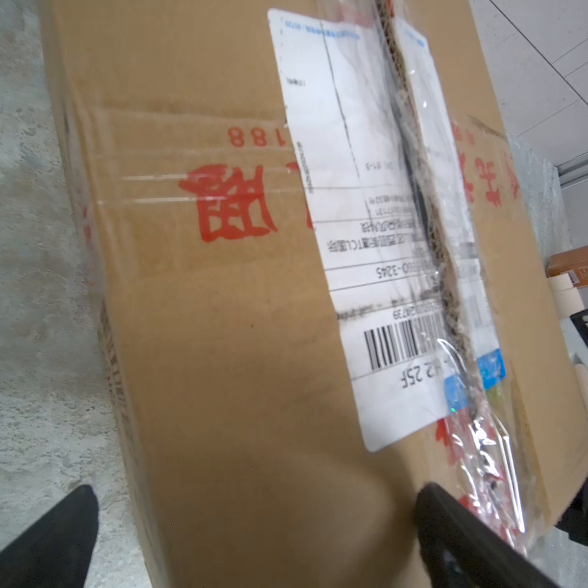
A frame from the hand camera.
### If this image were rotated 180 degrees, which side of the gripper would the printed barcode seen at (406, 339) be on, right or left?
left

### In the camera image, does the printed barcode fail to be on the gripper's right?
no

